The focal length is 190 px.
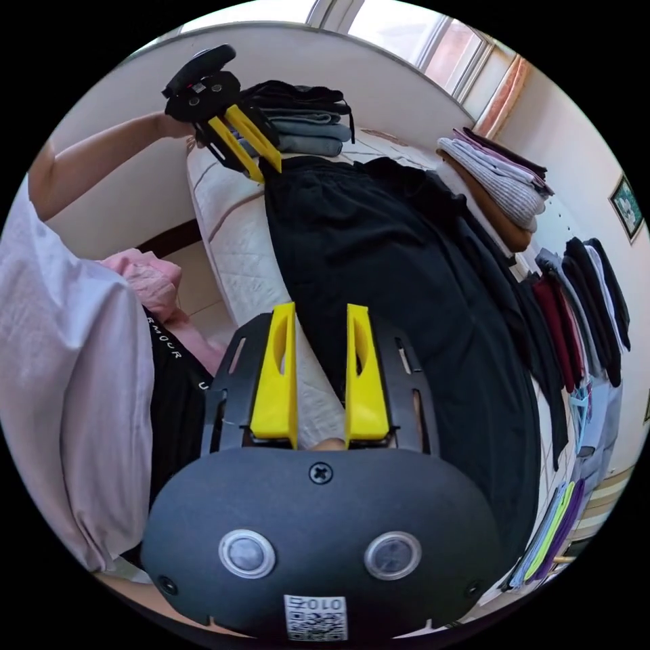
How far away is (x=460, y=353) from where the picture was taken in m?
0.180

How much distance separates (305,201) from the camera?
8.08 inches

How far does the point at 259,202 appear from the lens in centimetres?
22.5

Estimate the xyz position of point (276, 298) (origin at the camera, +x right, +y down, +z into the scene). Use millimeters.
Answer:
(-52, -37, 198)

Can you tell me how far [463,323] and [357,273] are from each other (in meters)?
0.139

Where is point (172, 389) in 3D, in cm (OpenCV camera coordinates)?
(-15.8, 5.9, 15.3)

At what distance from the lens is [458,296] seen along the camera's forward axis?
0.643ft

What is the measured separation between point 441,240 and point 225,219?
31.6 cm

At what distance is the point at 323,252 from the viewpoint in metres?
0.195

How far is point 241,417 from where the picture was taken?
0.208 ft

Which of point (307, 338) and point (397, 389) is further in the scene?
point (307, 338)

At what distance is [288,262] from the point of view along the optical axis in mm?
196

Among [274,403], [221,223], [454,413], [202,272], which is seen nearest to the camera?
[274,403]

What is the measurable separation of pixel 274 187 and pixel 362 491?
0.314 meters

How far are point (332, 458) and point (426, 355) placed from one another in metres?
0.166

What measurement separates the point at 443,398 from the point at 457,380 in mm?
26

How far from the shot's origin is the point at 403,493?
3.9 centimetres

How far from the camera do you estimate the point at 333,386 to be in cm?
17.1

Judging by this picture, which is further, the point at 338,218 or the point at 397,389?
the point at 338,218

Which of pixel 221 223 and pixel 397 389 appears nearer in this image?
pixel 397 389

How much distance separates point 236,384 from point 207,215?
1.077 ft

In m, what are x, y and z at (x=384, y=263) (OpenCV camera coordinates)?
(0.067, -0.077, 0.198)

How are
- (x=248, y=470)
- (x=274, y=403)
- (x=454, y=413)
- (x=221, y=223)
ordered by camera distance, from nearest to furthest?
(x=248, y=470), (x=274, y=403), (x=454, y=413), (x=221, y=223)
